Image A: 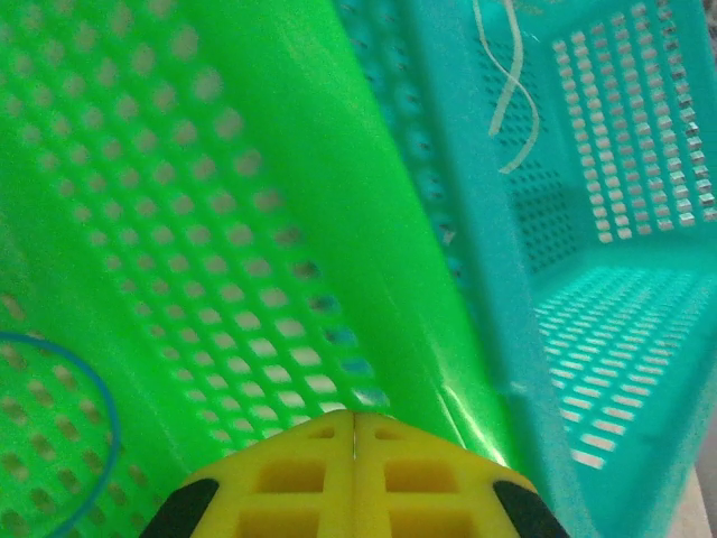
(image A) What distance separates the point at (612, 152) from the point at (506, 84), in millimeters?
111
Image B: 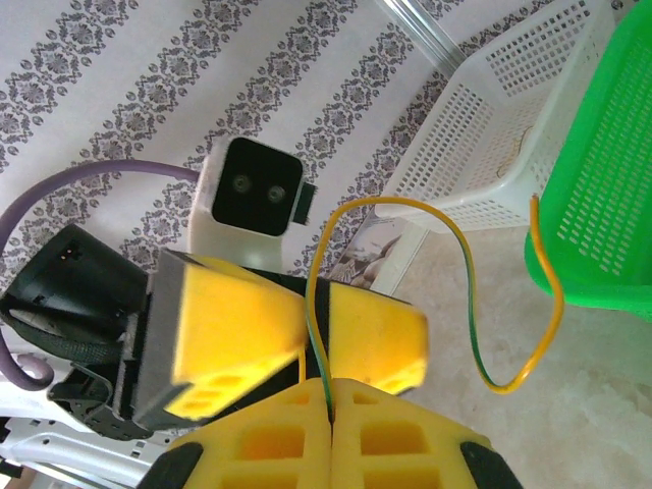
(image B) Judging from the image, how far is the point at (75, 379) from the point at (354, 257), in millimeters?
515
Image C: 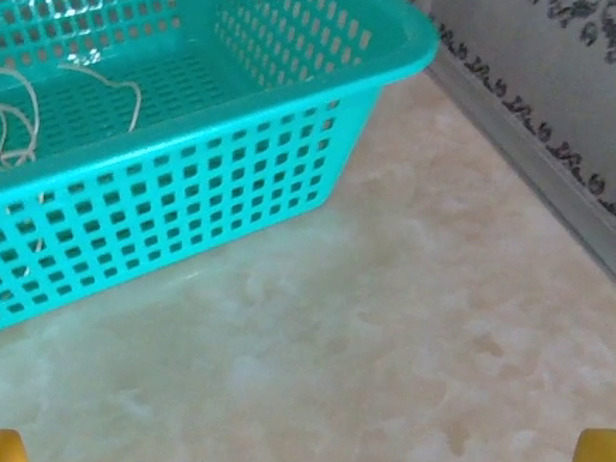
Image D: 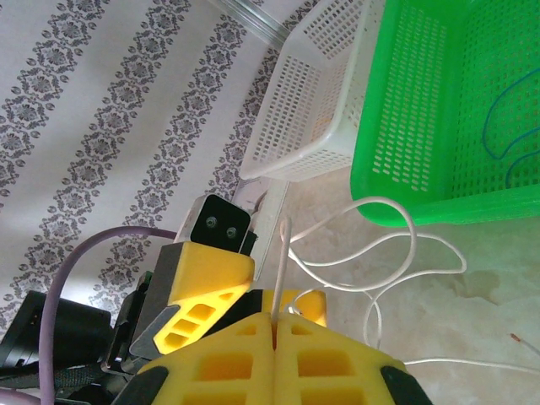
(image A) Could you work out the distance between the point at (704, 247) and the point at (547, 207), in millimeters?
116
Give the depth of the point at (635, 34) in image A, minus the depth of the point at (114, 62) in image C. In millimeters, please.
-65
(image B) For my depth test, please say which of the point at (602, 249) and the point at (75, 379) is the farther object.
point at (602, 249)
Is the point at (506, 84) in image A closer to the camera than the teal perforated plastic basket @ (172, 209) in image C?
No
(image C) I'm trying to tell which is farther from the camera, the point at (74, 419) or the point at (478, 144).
point at (478, 144)
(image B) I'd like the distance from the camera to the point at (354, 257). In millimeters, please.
729
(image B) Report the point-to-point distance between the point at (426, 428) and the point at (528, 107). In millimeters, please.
685
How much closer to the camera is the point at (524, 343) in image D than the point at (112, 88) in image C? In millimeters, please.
133
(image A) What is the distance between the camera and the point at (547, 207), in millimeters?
329
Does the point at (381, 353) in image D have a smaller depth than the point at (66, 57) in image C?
Yes
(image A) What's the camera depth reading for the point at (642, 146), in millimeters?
335
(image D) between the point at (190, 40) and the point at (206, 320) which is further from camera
point at (190, 40)
